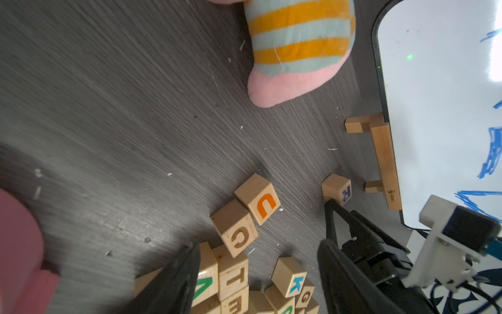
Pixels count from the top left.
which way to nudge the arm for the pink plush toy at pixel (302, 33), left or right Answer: My answer: right.
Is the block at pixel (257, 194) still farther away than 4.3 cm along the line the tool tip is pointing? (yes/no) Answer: yes
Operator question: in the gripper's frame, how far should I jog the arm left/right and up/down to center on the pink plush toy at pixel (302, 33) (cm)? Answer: Shift 2.8 cm to the right and 10.0 cm up.
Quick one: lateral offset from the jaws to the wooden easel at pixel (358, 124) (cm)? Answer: About 15.0 cm to the right, I think.
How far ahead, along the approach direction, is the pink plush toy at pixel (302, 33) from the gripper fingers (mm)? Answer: Approx. 61 mm.
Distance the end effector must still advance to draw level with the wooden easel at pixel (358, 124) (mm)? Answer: 182 mm.
